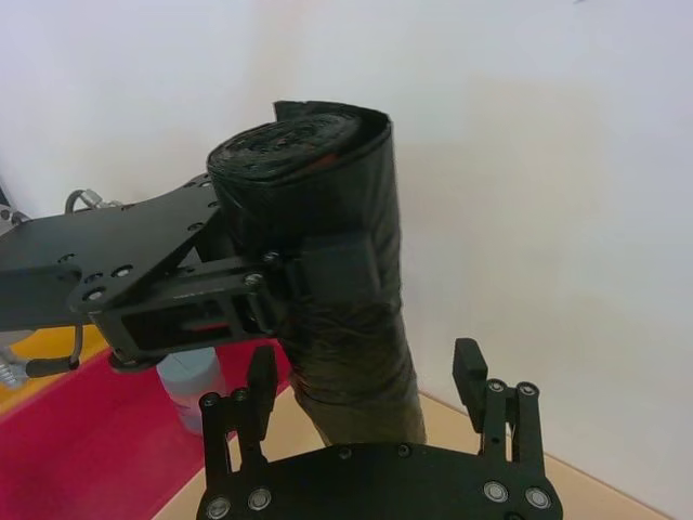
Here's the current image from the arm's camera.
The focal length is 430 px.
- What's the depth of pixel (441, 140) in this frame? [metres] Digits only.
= 0.231
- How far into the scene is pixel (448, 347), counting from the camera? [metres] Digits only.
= 0.302
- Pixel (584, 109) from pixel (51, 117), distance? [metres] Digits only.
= 0.611
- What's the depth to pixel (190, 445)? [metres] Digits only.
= 0.386
